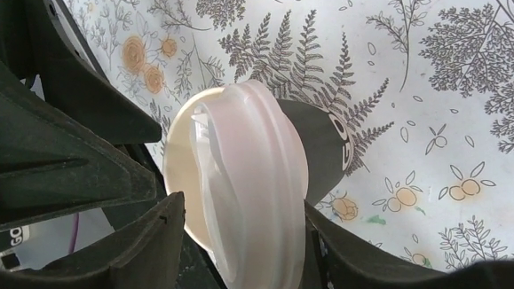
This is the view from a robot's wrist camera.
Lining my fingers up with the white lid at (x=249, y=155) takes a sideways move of 0.005 m to the right.
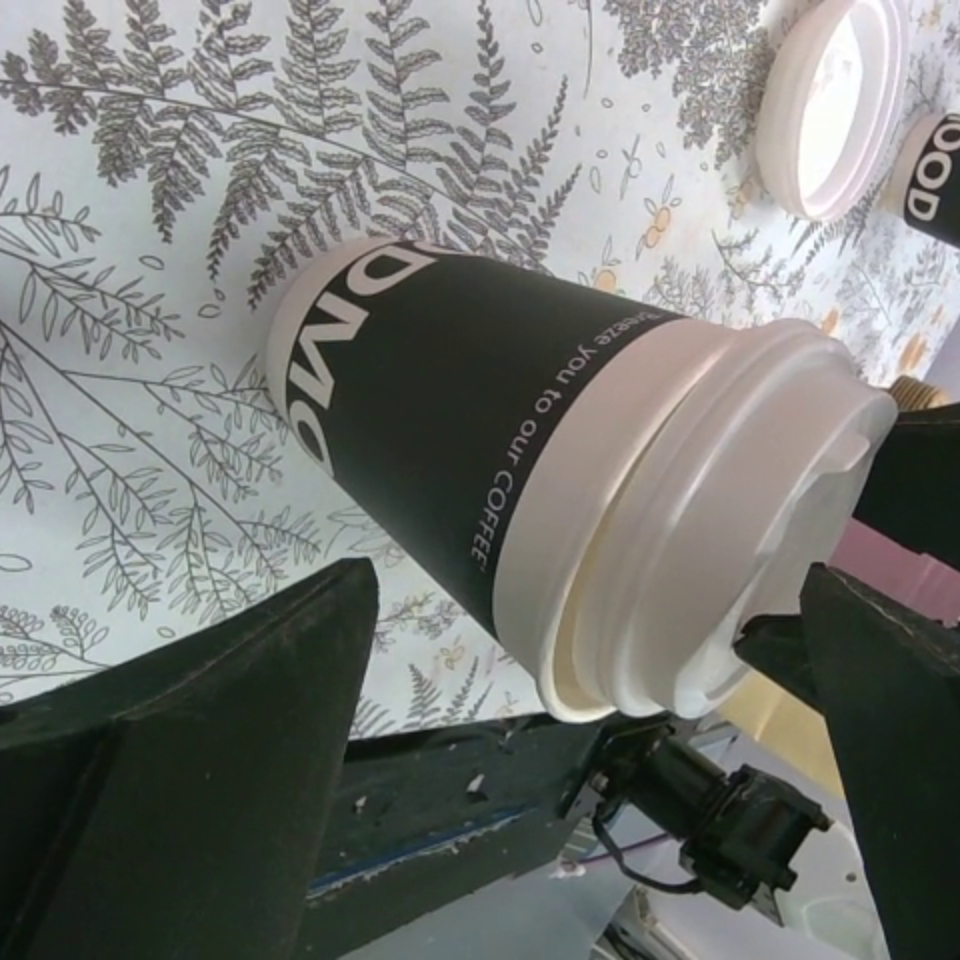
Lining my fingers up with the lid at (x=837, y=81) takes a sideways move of 0.102 m to the right.
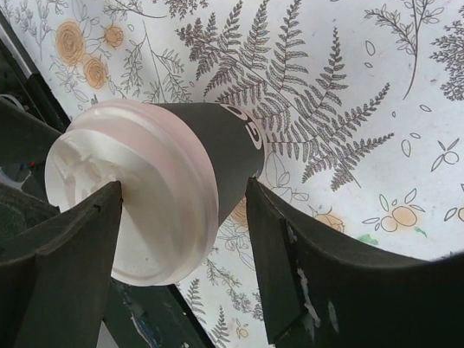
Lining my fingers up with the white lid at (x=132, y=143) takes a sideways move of 0.020 m to the left.
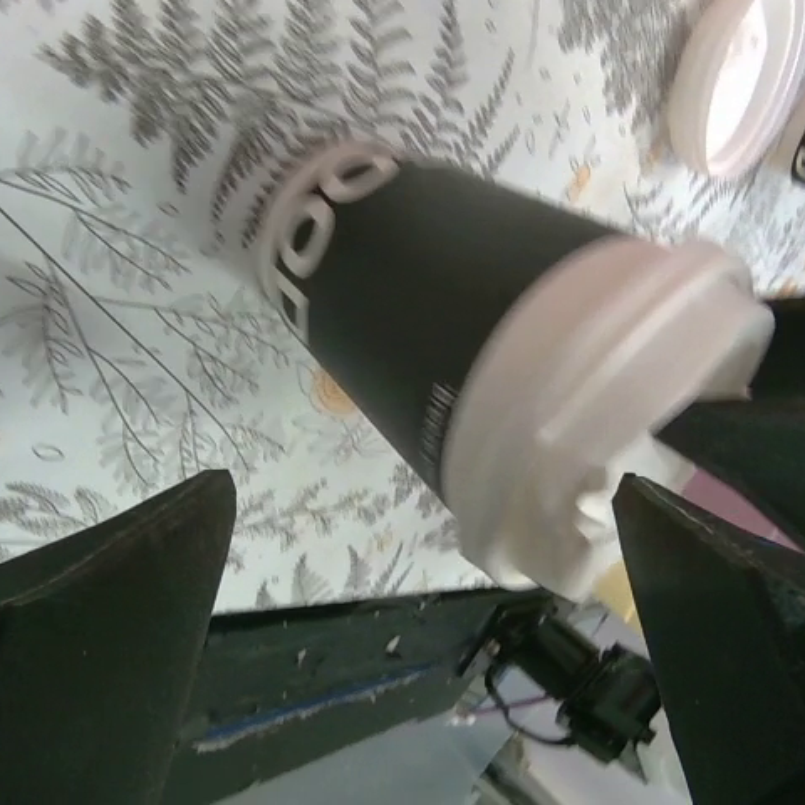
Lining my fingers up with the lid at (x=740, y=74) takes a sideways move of 0.152 m to the right.
